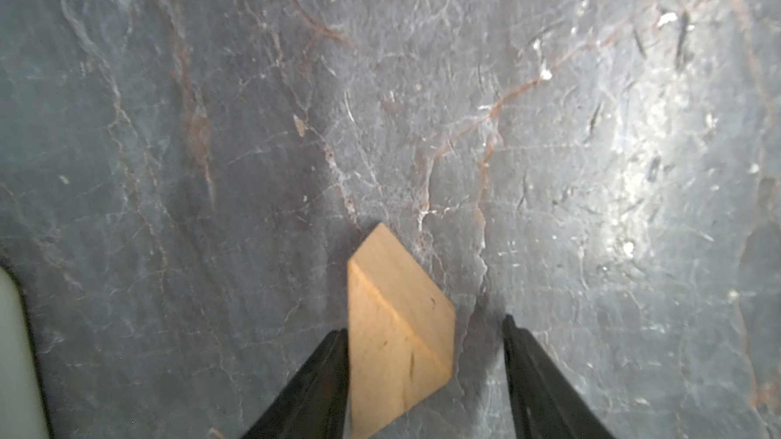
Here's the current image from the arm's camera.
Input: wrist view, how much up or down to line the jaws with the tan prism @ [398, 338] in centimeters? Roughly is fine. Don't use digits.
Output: Up two centimetres.
